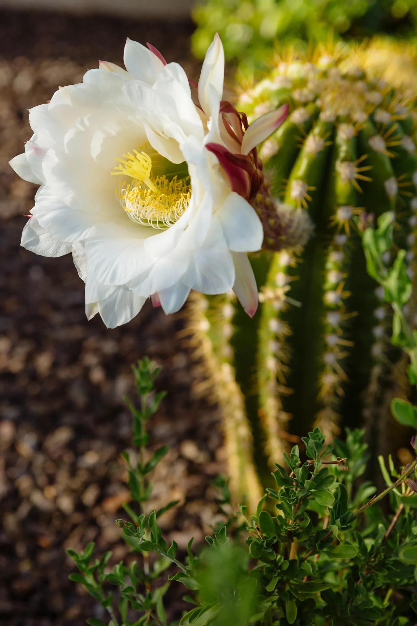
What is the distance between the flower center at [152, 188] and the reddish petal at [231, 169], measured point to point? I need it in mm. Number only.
58
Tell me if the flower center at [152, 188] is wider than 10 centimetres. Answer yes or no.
No
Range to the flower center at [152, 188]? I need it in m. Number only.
0.48
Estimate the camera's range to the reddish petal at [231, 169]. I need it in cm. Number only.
44
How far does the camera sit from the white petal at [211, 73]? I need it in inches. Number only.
18
